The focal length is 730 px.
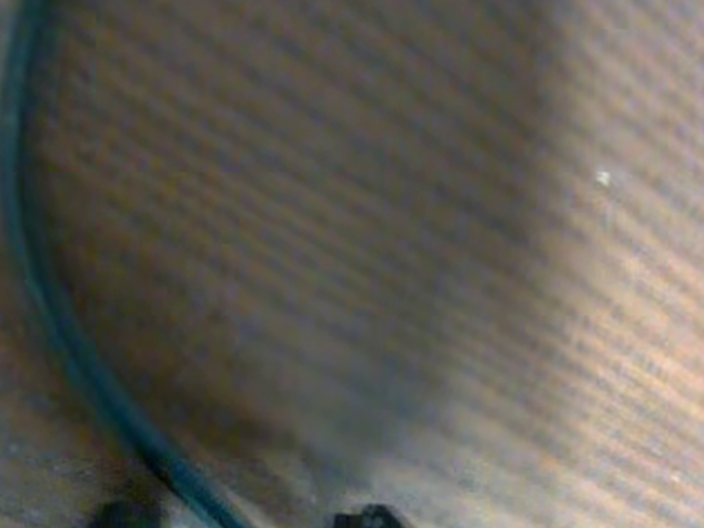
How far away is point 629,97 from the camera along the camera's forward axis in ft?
0.377

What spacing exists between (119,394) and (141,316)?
0.011 m

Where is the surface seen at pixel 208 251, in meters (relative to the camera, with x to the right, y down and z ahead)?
(-0.018, -0.002, 0.090)

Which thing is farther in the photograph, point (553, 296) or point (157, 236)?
point (553, 296)

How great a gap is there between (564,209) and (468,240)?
0.017m

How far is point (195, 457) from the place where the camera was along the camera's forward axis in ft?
0.311

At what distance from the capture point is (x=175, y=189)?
87 millimetres

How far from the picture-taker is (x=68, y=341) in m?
0.084

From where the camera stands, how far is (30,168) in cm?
7.8

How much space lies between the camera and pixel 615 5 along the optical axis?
110mm

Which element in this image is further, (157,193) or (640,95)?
(640,95)

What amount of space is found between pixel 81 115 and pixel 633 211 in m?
0.084

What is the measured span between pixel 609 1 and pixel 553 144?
0.069 ft

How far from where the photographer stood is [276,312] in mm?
96

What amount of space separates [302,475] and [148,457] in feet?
0.075

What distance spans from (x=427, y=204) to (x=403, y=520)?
0.048 meters

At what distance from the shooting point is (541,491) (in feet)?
0.407

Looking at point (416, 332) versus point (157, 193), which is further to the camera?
point (416, 332)

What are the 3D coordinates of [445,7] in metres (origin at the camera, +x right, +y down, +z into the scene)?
(0.012, -0.033, 0.098)

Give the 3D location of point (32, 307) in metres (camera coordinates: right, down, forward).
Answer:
(-0.038, 0.005, 0.081)

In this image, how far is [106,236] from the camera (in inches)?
3.30
